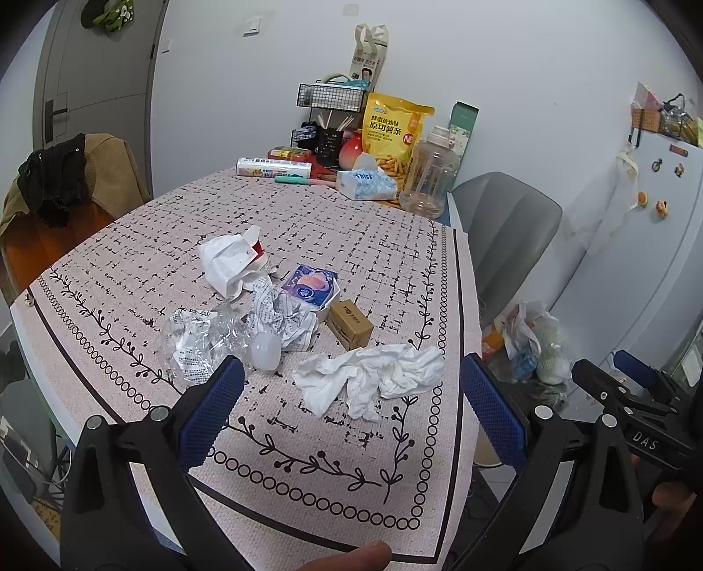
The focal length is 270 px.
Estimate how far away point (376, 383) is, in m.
0.213
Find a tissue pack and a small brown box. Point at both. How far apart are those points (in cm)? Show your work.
Tissue pack: at (357, 185), depth: about 60.0 cm
Small brown box: at (347, 322), depth: about 26.9 cm
Difference across the image: about 26.4 cm
Depth difference = 60.0 - 26.9 = 33.1 cm
Distance = sqrt(difference across the image^2 + depth difference^2) = sqrt(26.4^2 + 33.1^2) = 42.3 cm
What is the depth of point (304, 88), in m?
0.813
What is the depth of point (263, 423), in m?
0.196
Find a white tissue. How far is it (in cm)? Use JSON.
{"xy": [399, 369], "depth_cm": 23.2}
